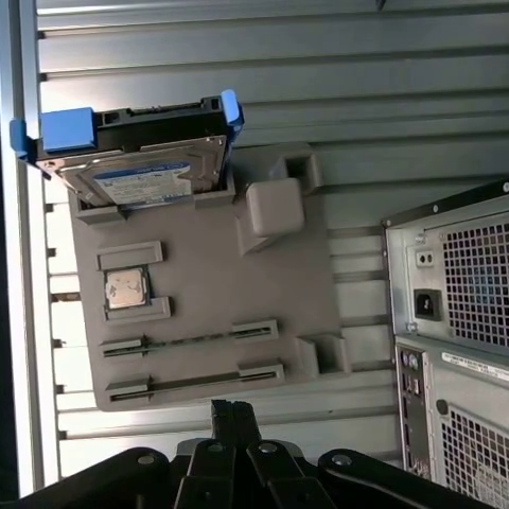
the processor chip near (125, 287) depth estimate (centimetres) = 35.1
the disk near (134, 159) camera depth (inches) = 9.1
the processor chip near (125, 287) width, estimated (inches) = 1.4
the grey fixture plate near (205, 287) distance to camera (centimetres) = 36.1
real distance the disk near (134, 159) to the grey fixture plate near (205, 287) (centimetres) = 15.7
